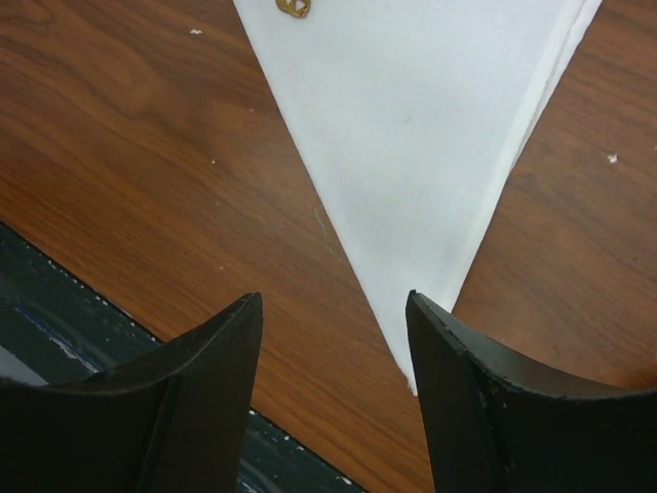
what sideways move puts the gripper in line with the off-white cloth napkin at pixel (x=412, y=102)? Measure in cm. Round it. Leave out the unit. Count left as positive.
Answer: -5
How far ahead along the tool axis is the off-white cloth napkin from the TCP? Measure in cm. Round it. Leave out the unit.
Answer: 15
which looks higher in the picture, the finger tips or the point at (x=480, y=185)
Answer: the point at (x=480, y=185)
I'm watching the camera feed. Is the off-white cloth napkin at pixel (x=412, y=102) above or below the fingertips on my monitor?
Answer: above
